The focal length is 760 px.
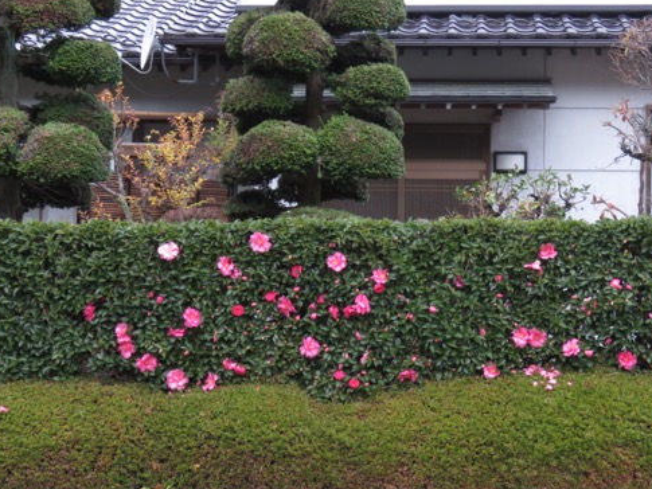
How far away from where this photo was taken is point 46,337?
16.2 ft

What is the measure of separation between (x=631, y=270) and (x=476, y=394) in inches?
48.0

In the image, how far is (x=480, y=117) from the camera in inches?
346

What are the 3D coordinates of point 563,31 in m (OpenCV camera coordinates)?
(2.59, -2.32, 8.12)

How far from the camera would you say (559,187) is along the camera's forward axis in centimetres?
727

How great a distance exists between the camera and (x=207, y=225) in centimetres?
488

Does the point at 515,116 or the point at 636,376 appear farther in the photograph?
the point at 515,116

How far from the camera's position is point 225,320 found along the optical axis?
15.8ft

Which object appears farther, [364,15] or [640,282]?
[364,15]

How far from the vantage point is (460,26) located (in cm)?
861

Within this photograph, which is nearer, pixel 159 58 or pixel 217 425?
pixel 217 425

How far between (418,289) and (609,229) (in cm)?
124

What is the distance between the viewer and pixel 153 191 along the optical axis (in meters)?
8.11

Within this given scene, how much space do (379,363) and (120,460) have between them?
162 centimetres

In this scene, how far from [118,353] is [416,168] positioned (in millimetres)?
5004

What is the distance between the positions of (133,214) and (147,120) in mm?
1665

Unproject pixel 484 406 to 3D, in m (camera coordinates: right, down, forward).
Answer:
(0.94, 0.95, 4.44)

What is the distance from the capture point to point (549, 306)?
182 inches

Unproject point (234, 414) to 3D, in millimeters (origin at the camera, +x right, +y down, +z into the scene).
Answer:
(-535, 1001, 4526)

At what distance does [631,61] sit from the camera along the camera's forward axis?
8.03 m

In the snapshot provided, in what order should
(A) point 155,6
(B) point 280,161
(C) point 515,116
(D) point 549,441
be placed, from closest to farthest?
(D) point 549,441, (B) point 280,161, (C) point 515,116, (A) point 155,6

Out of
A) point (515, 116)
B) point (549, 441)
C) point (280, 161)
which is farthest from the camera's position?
point (515, 116)

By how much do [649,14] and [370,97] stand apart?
4699mm
